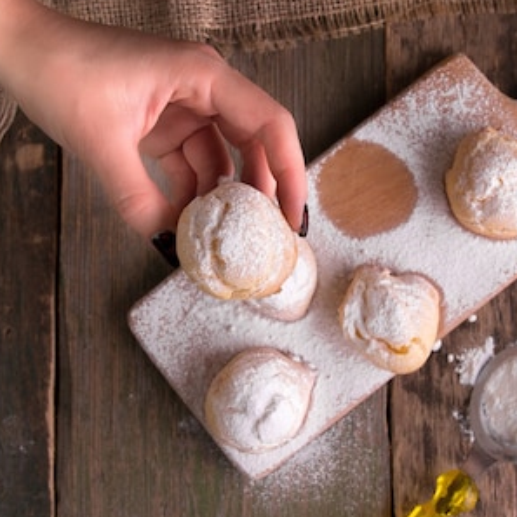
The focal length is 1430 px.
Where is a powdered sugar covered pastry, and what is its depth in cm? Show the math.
Pixel: (235, 242)
Opposite edges: (185, 209), (286, 277)
Size in the image = sqrt((286 - 185)^2 + (277 - 209)^2) = 122 px
Physical size: about 5.9 cm
Depth = focal length * physical size / size in the image = 1430 * 5.9 / 122 = 69.2 cm
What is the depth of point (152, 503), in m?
0.79
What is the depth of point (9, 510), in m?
0.79
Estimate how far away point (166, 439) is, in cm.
78.6
